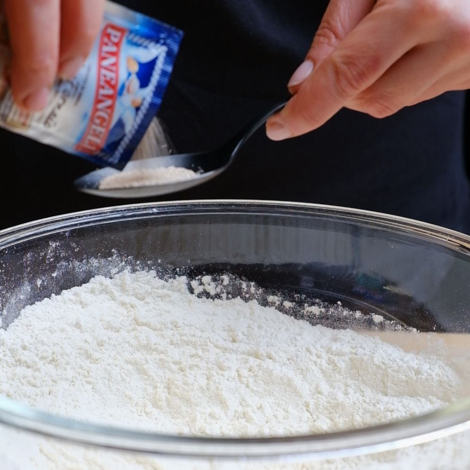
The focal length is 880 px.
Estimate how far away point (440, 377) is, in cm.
37.9
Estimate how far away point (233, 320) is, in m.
0.418
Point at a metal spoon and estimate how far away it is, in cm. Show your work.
Pixel: (185, 160)
Edge pixels: (83, 191), (285, 105)
Span in the image = sqrt((285 - 83)**2 + (191 - 105)**2) = 220 px
True span ~ 10.8 cm
Depth = focal length * true span / span in the image = 880 * 10.8 / 220 = 43.2 cm
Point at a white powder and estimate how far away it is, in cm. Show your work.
Pixel: (146, 177)
Edge pixels: (100, 182), (195, 172)
Span in the image = sqrt((195 - 100)**2 + (182 - 172)**2) = 96 px
True span ~ 4.4 cm
Depth = focal length * true span / span in the image = 880 * 4.4 / 96 = 40.3 cm
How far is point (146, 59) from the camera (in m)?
0.361
